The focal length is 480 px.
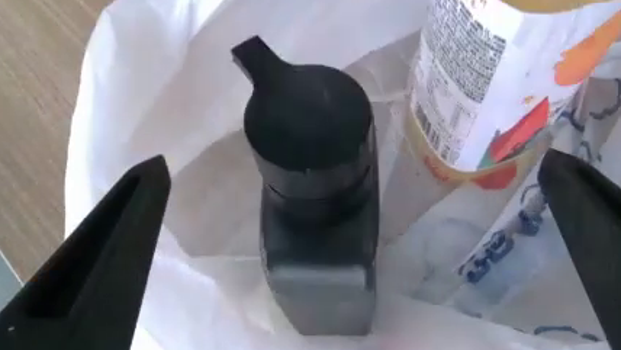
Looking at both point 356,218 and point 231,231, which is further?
point 231,231

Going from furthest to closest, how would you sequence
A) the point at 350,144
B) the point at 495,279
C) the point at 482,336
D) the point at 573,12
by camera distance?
the point at 495,279
the point at 482,336
the point at 573,12
the point at 350,144

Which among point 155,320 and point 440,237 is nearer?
point 155,320

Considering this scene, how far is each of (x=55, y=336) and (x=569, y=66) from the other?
0.16m

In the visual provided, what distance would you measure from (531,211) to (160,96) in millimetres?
191

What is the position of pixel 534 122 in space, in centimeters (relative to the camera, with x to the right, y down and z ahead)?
(8.9, -2.1, 18.8)

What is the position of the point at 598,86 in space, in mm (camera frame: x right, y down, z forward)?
(143, -44, 236)

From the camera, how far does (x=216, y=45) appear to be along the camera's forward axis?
238 mm

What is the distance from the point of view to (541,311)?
211mm

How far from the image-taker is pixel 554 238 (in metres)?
0.23

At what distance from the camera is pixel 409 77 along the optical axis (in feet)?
0.90

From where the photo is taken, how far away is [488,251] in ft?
0.75

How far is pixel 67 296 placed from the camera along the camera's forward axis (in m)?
0.08

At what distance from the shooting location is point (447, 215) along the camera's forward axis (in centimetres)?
24.2

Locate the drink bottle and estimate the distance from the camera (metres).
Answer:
[507,64], 0.159 metres

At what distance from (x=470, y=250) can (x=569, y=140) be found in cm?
8.0

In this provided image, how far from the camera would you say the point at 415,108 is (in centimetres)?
23.8

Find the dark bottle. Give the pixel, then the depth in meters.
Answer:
[309,202], 0.116 meters

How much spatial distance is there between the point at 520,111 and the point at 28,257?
9.97 inches
